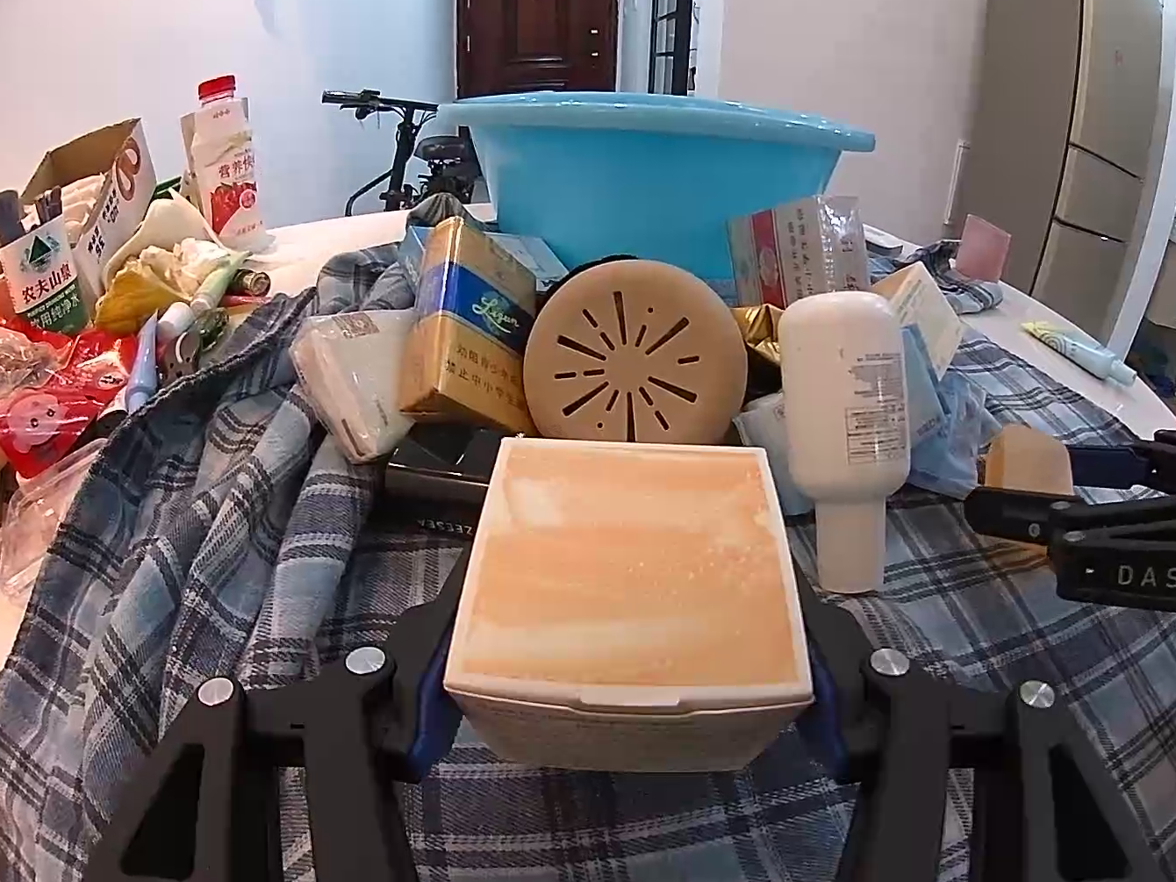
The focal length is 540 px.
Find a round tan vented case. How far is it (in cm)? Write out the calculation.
Position in the image: (634, 358)
Edge pixels: (528, 345), (746, 356)
Size in pixels = sqrt((746 - 528)^2 + (356 - 345)^2) = 218 px
Physical size: about 7.8 cm
Distance = focal length * physical size / size in pixels = 540 * 7.8 / 218 = 19.3 cm
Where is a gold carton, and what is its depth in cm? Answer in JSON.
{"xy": [471, 323], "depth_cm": 18.7}
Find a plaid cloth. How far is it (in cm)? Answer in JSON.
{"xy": [186, 534], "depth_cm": 12.8}
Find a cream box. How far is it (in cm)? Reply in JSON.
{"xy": [629, 577], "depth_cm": 8.7}
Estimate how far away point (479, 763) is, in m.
0.112
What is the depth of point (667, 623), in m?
0.081
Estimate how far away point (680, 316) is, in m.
0.184
